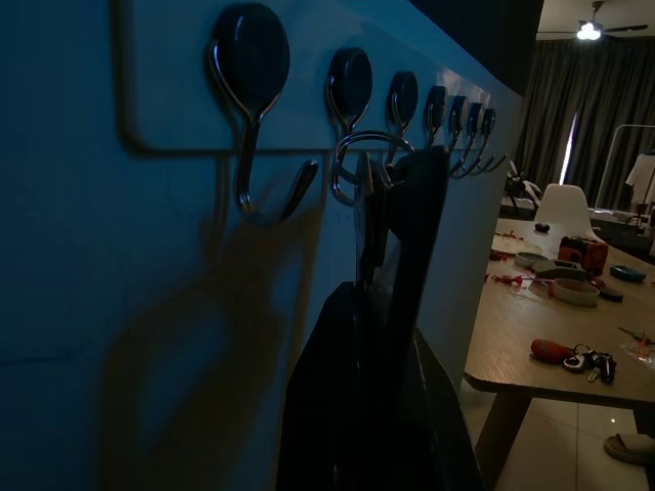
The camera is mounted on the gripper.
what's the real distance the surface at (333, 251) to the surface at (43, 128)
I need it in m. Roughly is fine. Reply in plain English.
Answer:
Looks like 0.10 metres.
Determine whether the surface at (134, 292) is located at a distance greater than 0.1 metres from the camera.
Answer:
No.
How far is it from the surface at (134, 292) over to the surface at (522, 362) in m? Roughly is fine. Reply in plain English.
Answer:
approx 0.60 metres
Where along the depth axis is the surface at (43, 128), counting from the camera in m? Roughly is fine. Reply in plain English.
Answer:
0.06 metres or so.
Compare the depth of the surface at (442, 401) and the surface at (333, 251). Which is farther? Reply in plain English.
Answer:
Farther: the surface at (333, 251)
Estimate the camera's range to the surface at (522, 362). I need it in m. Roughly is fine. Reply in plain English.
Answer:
Around 0.57 metres.
